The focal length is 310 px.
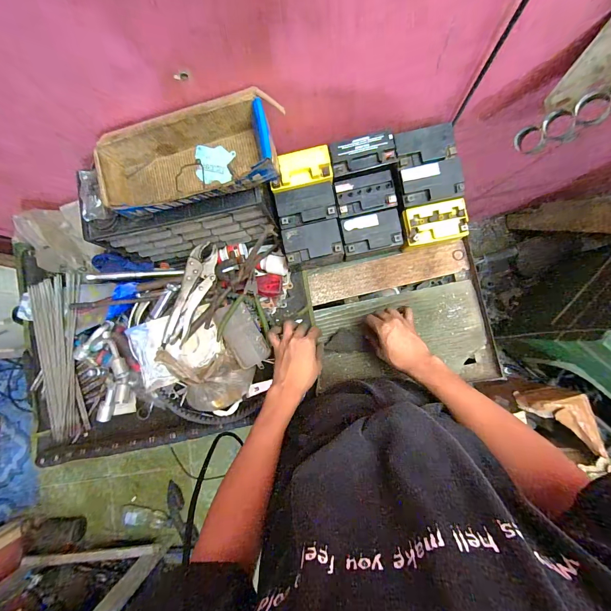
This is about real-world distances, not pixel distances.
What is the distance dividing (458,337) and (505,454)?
0.272 meters

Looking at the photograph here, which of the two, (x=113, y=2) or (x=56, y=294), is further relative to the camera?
(x=56, y=294)

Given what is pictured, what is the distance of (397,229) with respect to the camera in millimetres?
587

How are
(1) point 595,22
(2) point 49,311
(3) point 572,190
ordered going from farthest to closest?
1. (3) point 572,190
2. (2) point 49,311
3. (1) point 595,22

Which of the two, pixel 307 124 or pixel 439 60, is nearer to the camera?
pixel 439 60

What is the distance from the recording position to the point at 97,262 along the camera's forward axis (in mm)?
642

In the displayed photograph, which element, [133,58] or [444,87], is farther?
[444,87]

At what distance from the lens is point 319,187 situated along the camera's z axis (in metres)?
0.578

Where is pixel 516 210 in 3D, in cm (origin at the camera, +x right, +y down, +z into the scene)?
(89.4, -40.1, 131.8)

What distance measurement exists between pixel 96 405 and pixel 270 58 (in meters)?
0.738

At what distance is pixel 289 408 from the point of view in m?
0.498

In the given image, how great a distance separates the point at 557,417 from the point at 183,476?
4.743 ft

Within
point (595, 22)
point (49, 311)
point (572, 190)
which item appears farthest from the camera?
point (572, 190)

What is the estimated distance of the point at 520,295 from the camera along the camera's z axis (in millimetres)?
1232

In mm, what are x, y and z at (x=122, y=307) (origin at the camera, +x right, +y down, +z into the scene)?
(-368, 4, 627)

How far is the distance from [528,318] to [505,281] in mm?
172

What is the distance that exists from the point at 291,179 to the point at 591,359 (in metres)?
0.968

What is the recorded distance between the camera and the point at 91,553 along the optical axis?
130.1cm

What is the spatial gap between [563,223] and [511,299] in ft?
1.058

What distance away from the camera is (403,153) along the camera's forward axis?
0.583m

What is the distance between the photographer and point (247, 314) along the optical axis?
0.626m

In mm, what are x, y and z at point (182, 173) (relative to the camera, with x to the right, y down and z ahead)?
(-194, -209, 491)

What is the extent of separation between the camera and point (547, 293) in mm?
1152
